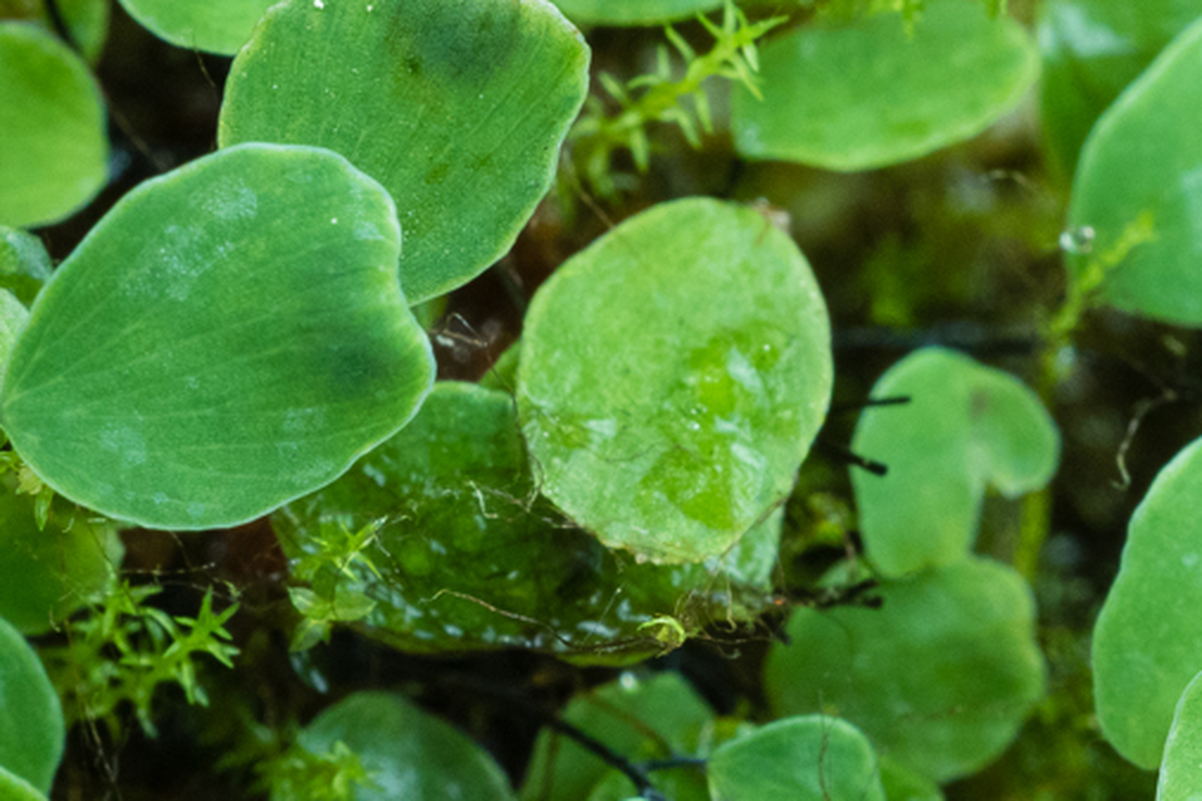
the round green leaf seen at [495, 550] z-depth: 68 millimeters
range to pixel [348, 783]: 72 millimeters
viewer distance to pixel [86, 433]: 62 millimeters
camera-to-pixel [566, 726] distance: 74 millimeters
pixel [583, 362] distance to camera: 67 millimeters
